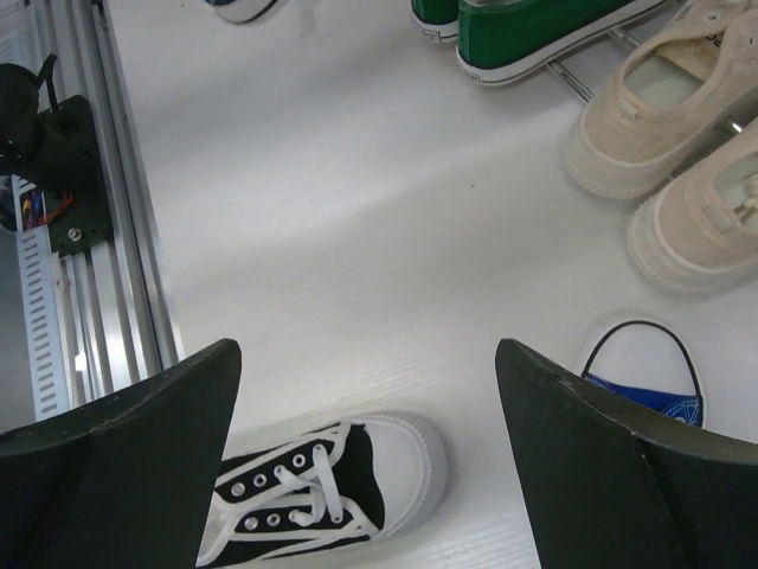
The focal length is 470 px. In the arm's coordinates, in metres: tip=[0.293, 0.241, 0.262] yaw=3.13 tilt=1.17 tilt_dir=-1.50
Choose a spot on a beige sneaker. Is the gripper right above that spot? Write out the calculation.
Beige sneaker: at (688, 76)
Going straight down, the gripper lands at: (426, 396)
Gap right in the picture ≈ 0.193 m
Gap up in the picture ≈ 0.204 m
Picture right, in the arm's axes = (cos(yaw), sin(yaw)) = (cos(3.13), sin(3.13)) = (-1.000, 0.012)
Picture up, in the arm's axes = (-sin(yaw), cos(yaw)) = (-0.012, -1.000)
Move = gap right × picture right + gap up × picture up = 0.193 × (-1.000, 0.012) + 0.204 × (-0.012, -1.000) = (-0.195, -0.202) m
New position = tip + move = (0.293, 0.241) + (-0.195, -0.202) = (0.098, 0.039) m
Length of the move = √((-0.195)² + (-0.202)²) = 0.281 m
Lined up (within 0.02 m)? 0.281 ≥ 0.02, so no
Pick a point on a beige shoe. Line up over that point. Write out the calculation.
Beige shoe: at (693, 234)
Going straight down, the gripper lands at: (426, 396)
Gap right in the picture ≈ 0.177 m
Gap up in the picture ≈ 0.091 m
Picture right, in the arm's axes = (cos(yaw), sin(yaw)) = (cos(3.13), sin(3.13)) = (-1.000, 0.012)
Picture up, in the arm's axes = (-sin(yaw), cos(yaw)) = (-0.012, -1.000)
Move = gap right × picture right + gap up × picture up = 0.177 × (-1.000, 0.012) + 0.091 × (-0.012, -1.000) = (-0.178, -0.089) m
New position = tip + move = (0.293, 0.241) + (-0.178, -0.089) = (0.115, 0.152) m
Length of the move = √((-0.178)² + (-0.089)²) = 0.199 m
Lined up before moving (within 0.02 m)? 0.199 ≥ 0.02, so no
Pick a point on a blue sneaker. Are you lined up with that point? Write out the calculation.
Blue sneaker: at (637, 360)
Going straight down, the gripper lands at: (426, 396)
Gap right in the picture ≈ 0.152 m
Gap up in the picture ≈ 0.019 m
Picture right, in the arm's axes = (cos(yaw), sin(yaw)) = (cos(3.13), sin(3.13)) = (-1.000, 0.012)
Picture up, in the arm's axes = (-sin(yaw), cos(yaw)) = (-0.012, -1.000)
Move = gap right × picture right + gap up × picture up = 0.152 × (-1.000, 0.012) + 0.019 × (-0.012, -1.000) = (-0.152, -0.017) m
New position = tip + move = (0.293, 0.241) + (-0.152, -0.017) = (0.141, 0.224) m
Length of the move = √((-0.152)² + (-0.017)²) = 0.153 m
Lined up (within 0.02 m)? 0.153 ≥ 0.02, so no
